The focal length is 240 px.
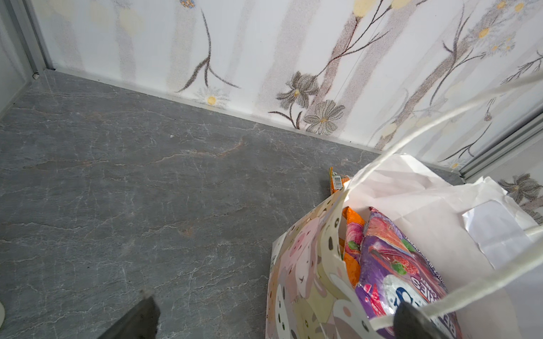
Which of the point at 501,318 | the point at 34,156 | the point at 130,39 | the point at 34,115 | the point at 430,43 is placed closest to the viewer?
the point at 501,318

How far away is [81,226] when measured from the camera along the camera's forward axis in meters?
0.31

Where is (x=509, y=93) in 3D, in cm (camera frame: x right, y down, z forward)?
(63.6, -18.9, 62.6)

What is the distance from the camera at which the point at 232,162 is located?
466 mm

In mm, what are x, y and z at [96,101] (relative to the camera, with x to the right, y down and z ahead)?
(-315, -114, 436)

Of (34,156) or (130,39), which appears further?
(130,39)

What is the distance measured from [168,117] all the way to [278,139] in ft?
0.78

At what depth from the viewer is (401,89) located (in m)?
0.59

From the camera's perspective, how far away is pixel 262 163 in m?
0.49

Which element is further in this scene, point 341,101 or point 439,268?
point 341,101

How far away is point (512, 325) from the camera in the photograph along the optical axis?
0.654 ft

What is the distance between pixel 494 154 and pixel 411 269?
32.25 inches

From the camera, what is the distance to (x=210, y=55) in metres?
0.49

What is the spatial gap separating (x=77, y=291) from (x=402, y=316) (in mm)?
342

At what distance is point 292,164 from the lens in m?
0.52

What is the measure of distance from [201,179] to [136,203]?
107mm

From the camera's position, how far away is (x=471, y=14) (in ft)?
1.56

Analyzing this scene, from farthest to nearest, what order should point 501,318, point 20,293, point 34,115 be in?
point 34,115 → point 20,293 → point 501,318

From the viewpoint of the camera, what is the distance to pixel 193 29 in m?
0.45

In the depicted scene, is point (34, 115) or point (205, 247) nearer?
point (205, 247)

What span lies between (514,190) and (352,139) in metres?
0.52

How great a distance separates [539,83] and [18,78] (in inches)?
45.24

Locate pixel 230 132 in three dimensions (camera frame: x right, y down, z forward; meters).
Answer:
(-0.087, -0.073, 0.511)
